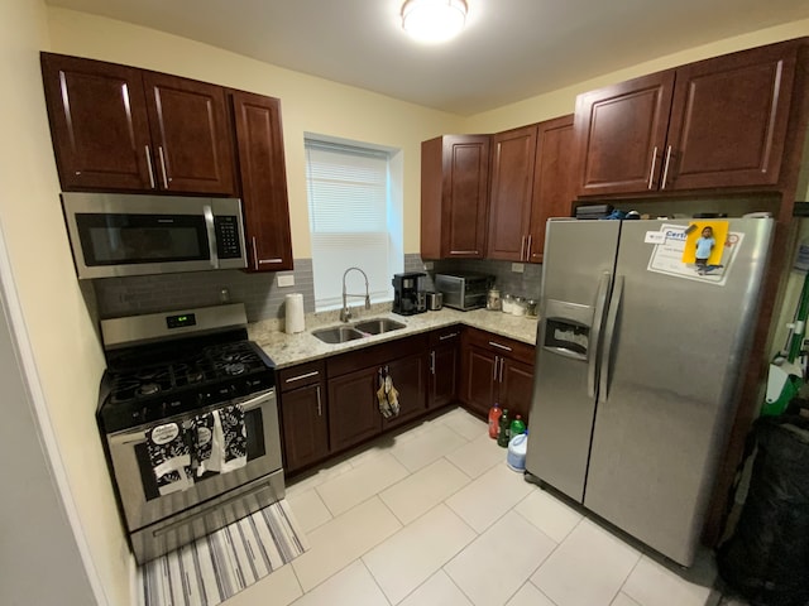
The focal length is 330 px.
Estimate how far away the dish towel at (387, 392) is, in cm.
235.5
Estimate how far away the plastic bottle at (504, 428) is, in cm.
244.5
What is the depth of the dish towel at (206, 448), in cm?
159.8
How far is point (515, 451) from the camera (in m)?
2.205
